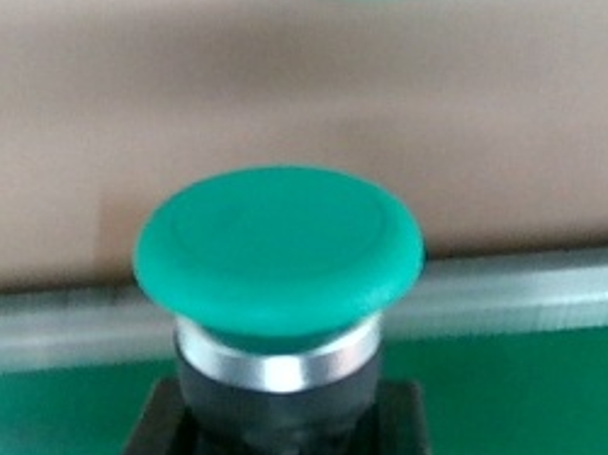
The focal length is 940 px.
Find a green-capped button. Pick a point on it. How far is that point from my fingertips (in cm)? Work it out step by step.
Where the fingertips would meet: at (291, 439), depth ≈ 16.4 cm
Green-capped button: at (276, 251), depth ≈ 13.3 cm
Ahead = object depth − fingertip depth = 13.3 − 16.4 = -3.1 cm
Right of the fingertips ≈ 0.0 cm
Down from the fingertips ≈ -3.8 cm
Straight-line distance = √(ahead² + right² + down²) = √((-3.1)² + 0.0² + (-3.8)²) = 4.9 cm
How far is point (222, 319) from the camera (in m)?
0.123
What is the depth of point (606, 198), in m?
0.270
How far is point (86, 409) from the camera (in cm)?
20.8
